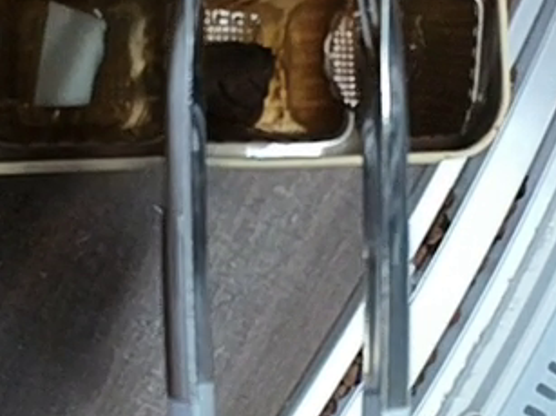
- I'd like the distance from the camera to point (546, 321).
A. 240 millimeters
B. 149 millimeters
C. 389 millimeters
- A. 240 millimeters
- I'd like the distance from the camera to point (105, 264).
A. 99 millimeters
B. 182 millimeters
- B. 182 millimeters
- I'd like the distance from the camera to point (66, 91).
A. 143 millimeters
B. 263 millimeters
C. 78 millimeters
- A. 143 millimeters
